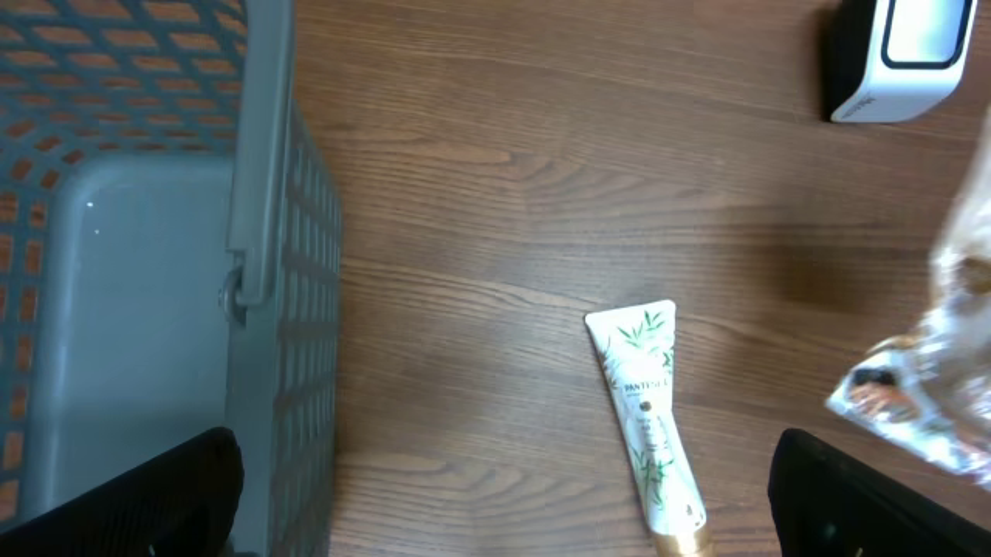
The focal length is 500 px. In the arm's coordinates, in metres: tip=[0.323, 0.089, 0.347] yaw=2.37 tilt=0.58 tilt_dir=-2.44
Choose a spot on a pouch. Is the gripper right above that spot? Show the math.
Pouch: pixel (929, 379)
Where the gripper would land: (467, 365)
Gap right in the picture ≈ 0.281 m
Gap up in the picture ≈ 0.001 m
Picture right, in the arm's axes = (cos(yaw), sin(yaw)) = (cos(2.37), sin(2.37)) = (-0.717, 0.697)
Picture up, in the arm's axes = (-sin(yaw), cos(yaw)) = (-0.697, -0.717)
Move = gap right * picture right + gap up * picture up = 0.281 * (-0.717, 0.697) + 0.001 * (-0.697, -0.717) = (-0.202, 0.195) m
New position = tip + move = (0.323, 0.089) + (-0.202, 0.195) = (0.121, 0.284) m
Length of the move = sqrt((-0.202)^2 + 0.195^2) = 0.281 m
Lined up (within 0.02 m)? 0.281 >= 0.02, so no
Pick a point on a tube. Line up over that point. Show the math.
Tube: pixel (648, 410)
Where the gripper would land: (467, 365)
Gap right in the picture ≈ 0.151 m
Gap up in the picture ≈ -0.035 m
Picture right, in the arm's axes = (cos(yaw), sin(yaw)) = (cos(2.37), sin(2.37)) = (-0.717, 0.697)
Picture up, in the arm's axes = (-sin(yaw), cos(yaw)) = (-0.697, -0.717)
Move = gap right * picture right + gap up * picture up = 0.151 * (-0.717, 0.697) + (-0.035) * (-0.697, -0.717) = (-0.084, 0.130) m
New position = tip + move = (0.323, 0.089) + (-0.084, 0.130) = (0.239, 0.219) m
Length of the move = sqrt((-0.084)^2 + 0.130^2) = 0.155 m
Already lined up (within 0.02 m)? 0.155 >= 0.02, so no
